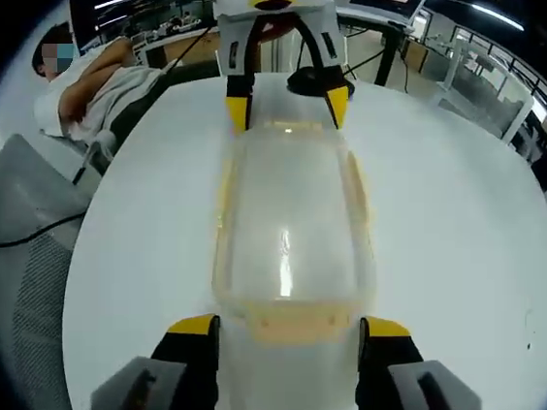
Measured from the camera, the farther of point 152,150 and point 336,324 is point 152,150.
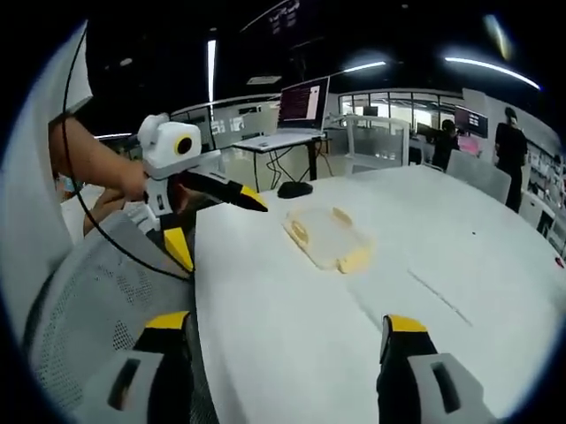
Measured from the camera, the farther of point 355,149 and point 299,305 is point 355,149.
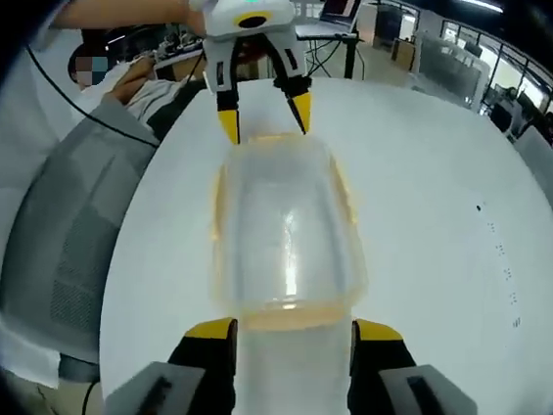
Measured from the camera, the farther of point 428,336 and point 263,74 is point 263,74.
